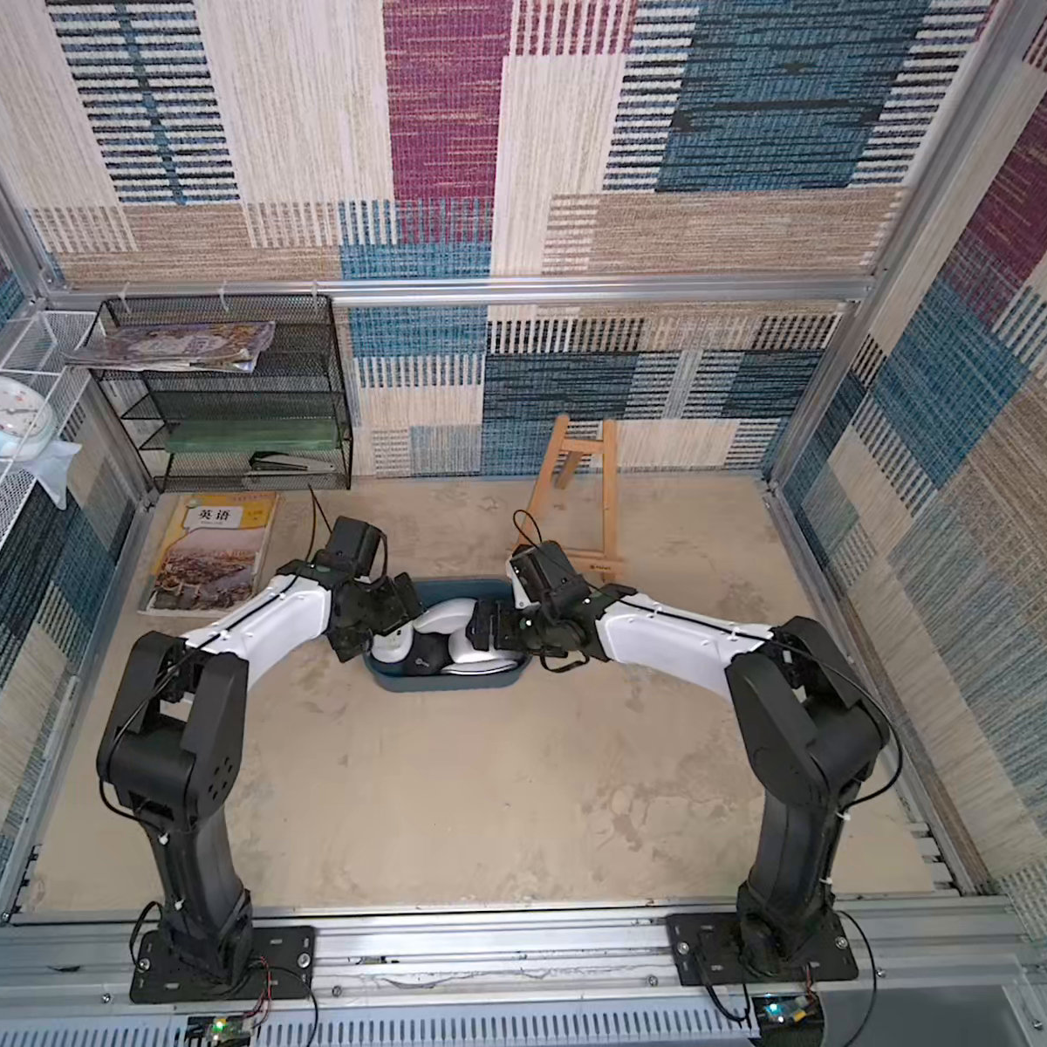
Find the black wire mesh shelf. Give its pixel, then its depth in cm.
(263, 427), 113.2 cm
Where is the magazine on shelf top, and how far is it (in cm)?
(159, 347), 88.4 cm
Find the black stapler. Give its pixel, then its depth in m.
(263, 460), 1.105 m
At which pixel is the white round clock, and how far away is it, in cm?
(10, 418), 76.4 cm
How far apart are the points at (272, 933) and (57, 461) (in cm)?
61.0
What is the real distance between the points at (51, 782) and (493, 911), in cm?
64.0
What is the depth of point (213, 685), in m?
0.499
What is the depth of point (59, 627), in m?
0.994
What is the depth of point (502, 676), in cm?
93.1
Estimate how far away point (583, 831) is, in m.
0.843
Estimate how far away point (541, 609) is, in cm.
81.6
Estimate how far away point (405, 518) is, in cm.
117.5
